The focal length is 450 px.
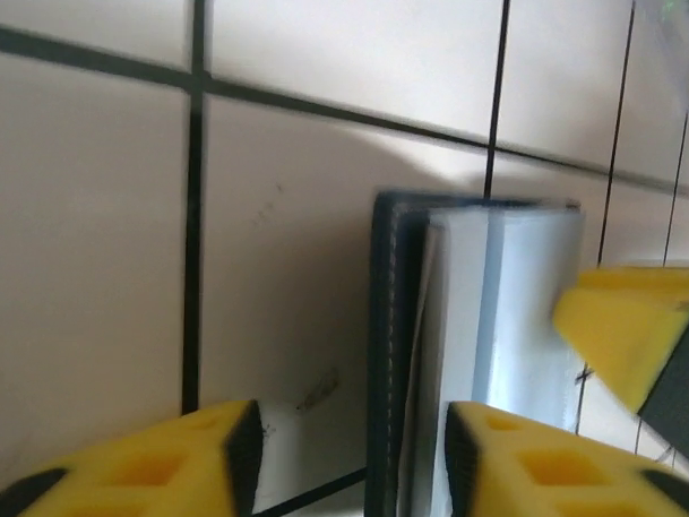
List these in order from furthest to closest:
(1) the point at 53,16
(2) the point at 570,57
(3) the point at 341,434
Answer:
(2) the point at 570,57
(3) the point at 341,434
(1) the point at 53,16

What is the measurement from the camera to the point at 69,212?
76 millimetres

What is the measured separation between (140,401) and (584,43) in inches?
7.86

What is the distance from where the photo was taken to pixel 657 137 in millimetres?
242

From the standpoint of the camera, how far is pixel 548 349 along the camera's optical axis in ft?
0.528

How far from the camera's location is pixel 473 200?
0.473 feet

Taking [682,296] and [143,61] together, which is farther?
[682,296]

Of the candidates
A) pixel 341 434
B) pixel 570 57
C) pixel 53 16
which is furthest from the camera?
pixel 570 57

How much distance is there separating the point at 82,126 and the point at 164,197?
1.8 cm

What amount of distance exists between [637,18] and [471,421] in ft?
0.718

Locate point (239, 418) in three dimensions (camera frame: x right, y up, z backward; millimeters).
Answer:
(-20, -30, -84)

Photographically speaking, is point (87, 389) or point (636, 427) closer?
point (87, 389)

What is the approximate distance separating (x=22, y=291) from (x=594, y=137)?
0.693ft

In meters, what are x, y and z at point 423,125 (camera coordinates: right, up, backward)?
(0.023, 0.038, -0.127)

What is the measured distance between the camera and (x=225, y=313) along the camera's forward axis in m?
0.097

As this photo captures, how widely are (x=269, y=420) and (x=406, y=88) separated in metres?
0.093

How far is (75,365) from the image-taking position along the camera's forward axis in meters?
0.080

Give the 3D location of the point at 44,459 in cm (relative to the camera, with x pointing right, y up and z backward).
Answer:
(-5.3, -3.6, -7.9)

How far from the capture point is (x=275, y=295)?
10.4cm

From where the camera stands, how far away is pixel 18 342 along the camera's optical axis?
2.91 inches

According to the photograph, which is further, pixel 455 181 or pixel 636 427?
pixel 636 427

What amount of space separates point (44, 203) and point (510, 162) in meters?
0.138

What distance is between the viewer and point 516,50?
14.9 centimetres
